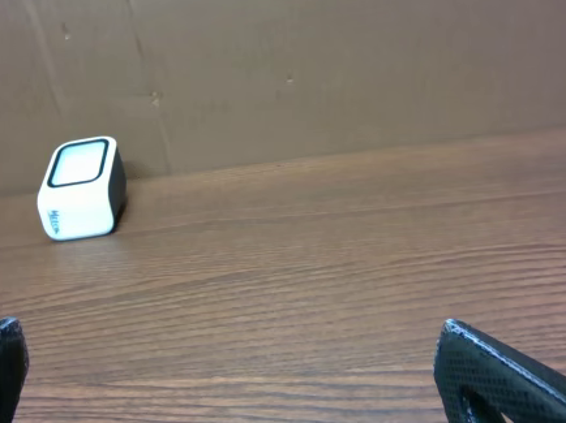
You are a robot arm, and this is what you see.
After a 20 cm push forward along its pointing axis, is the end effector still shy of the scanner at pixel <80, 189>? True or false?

True.

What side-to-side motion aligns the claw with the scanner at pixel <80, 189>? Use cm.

Something like 18.0 cm left.

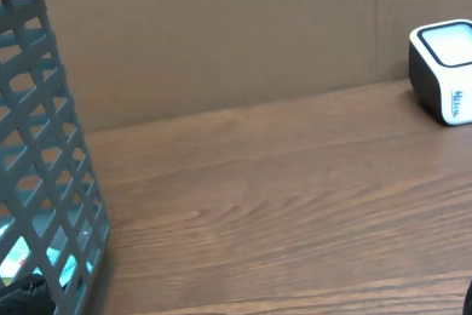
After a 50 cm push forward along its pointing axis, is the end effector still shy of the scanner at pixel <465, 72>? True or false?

False.

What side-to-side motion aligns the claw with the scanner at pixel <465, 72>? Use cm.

Something like 24.1 cm right.

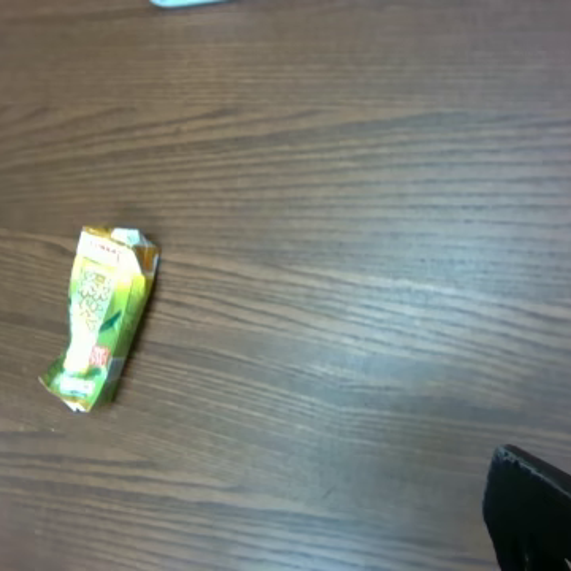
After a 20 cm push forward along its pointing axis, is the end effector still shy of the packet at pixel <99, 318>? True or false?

True.

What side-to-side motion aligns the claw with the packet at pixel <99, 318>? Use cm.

Something like 10.0 cm left.

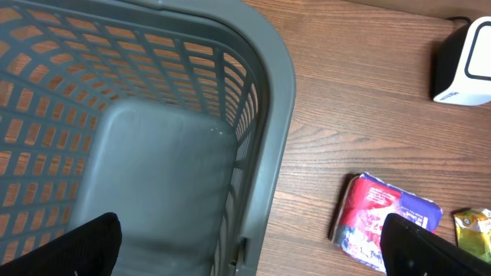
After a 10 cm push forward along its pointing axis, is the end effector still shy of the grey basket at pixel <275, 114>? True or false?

False.

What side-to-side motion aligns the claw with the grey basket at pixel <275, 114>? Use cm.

Something like 1.8 cm right.

